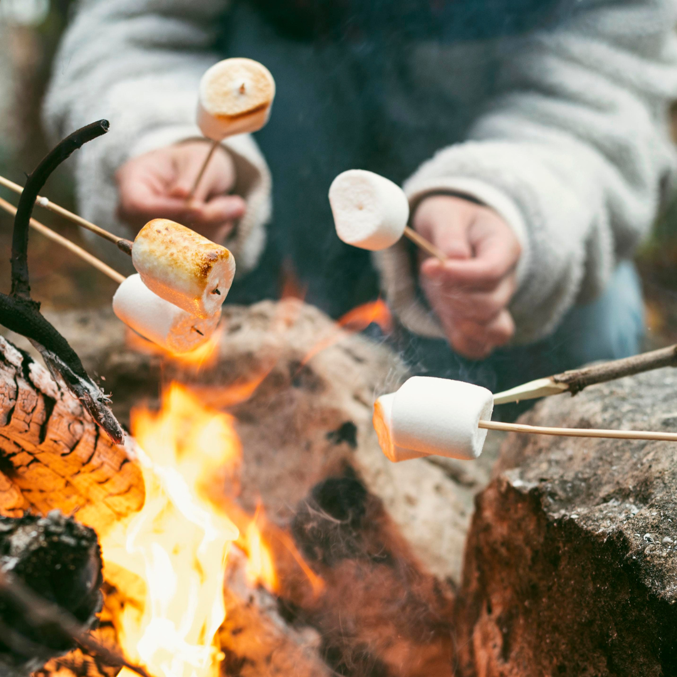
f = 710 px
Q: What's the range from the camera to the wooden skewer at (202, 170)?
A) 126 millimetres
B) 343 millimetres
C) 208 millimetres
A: B
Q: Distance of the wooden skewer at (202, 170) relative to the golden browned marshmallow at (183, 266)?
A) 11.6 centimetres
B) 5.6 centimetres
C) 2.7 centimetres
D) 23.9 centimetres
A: A
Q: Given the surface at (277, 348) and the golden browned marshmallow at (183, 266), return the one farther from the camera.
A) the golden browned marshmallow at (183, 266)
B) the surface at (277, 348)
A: B
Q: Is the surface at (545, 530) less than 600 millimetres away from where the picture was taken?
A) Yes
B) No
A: A
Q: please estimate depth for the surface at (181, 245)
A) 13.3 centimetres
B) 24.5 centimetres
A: B
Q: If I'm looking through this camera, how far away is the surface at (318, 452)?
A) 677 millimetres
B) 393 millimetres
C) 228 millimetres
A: B
